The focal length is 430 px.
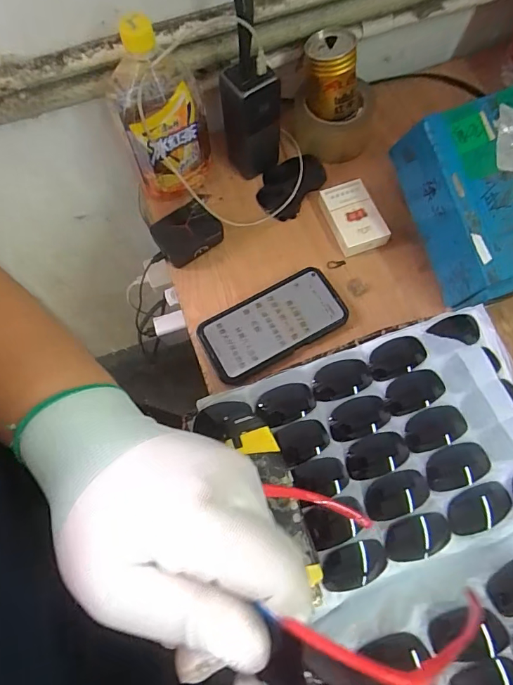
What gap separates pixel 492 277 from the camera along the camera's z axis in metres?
0.422

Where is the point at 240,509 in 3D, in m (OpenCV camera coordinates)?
(-0.006, 0.062, 0.159)

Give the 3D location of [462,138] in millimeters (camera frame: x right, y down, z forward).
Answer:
(204, -202, 426)

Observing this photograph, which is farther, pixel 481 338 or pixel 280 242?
pixel 280 242

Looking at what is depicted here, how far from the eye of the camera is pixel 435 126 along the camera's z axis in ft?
1.383

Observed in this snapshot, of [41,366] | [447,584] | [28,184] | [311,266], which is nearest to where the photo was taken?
[41,366]

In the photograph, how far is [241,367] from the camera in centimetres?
47.6

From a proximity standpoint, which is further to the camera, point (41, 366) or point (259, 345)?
point (259, 345)

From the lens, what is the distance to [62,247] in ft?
2.428

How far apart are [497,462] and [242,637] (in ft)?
0.991

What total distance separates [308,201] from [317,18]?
213 mm

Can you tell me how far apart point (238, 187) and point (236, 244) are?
0.087m

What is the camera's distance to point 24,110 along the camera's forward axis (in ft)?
1.538

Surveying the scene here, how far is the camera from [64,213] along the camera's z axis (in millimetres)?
681

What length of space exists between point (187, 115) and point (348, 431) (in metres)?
0.366

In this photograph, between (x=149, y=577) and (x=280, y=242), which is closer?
(x=149, y=577)

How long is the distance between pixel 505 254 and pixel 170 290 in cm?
41.5

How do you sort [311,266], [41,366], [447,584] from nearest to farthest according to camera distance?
[41,366], [447,584], [311,266]

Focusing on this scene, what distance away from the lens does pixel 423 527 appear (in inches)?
14.90

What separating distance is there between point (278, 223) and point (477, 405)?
1.040 feet

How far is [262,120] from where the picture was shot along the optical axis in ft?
1.648

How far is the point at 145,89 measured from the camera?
49.7 cm

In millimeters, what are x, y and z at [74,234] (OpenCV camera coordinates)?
(-305, -181, 723)
